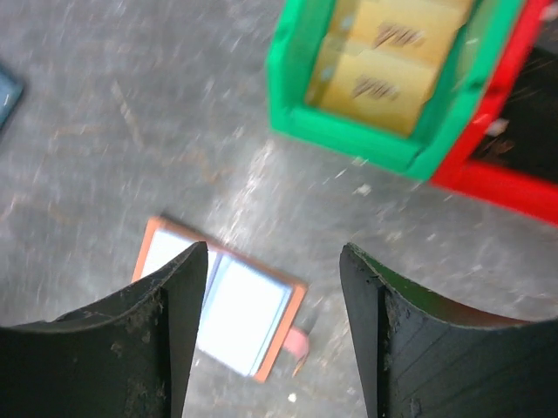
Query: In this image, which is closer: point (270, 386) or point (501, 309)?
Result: point (501, 309)
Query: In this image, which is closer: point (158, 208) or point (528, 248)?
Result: point (528, 248)
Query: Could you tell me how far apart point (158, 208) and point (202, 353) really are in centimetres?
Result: 14.9
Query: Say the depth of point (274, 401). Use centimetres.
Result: 32.2
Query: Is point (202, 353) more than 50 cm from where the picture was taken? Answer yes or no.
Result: no
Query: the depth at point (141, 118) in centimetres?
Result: 32.2
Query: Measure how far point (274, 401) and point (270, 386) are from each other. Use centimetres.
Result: 1.5
